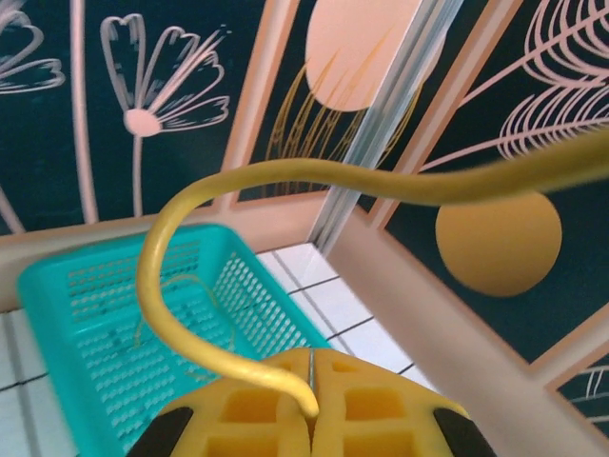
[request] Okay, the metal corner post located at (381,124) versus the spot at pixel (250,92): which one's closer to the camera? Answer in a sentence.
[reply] Between the metal corner post located at (381,124) and the spot at pixel (250,92), the one closer to the camera is the spot at pixel (250,92).
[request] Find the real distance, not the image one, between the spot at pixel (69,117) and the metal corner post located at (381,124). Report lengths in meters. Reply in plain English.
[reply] Straight-line distance, the spot at pixel (69,117) to the metal corner post located at (381,124): 0.459 meters.
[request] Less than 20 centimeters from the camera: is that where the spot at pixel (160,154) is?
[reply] No
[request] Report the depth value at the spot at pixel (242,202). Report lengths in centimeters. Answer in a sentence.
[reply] In this image, the depth of the spot at pixel (242,202) is roughly 59.4 centimeters.
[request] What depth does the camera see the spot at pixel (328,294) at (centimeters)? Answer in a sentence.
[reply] From where the picture was taken, the spot at pixel (328,294) is about 67.0 centimeters away.
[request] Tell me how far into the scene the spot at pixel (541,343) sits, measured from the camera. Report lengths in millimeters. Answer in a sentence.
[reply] The camera is separated from the spot at pixel (541,343) by 526 millimeters.
